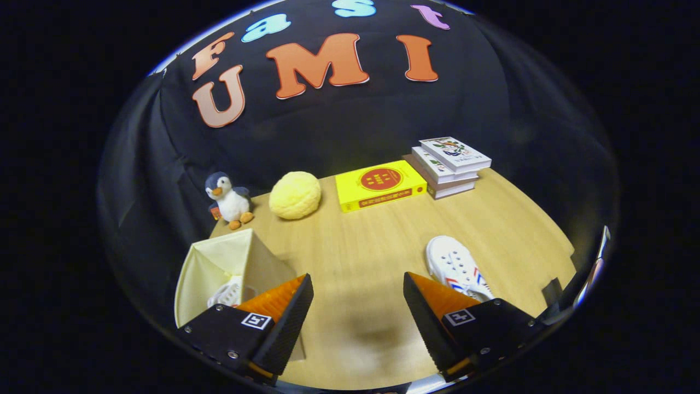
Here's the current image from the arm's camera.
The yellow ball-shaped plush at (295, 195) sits 18.2 in from the camera.
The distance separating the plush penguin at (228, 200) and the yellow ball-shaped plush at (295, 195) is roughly 10.8 in.
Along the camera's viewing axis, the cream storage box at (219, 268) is 12.2 in out.
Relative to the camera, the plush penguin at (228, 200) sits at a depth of 19.7 in.
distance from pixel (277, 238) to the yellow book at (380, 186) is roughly 13.3 in
